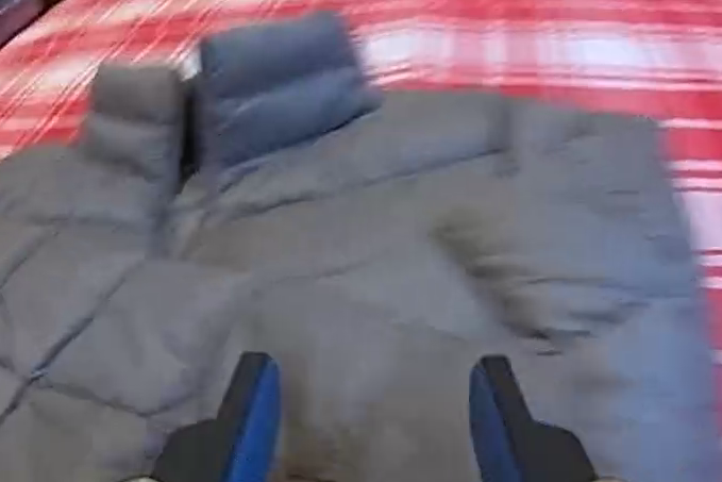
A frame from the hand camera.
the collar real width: 7.9 cm
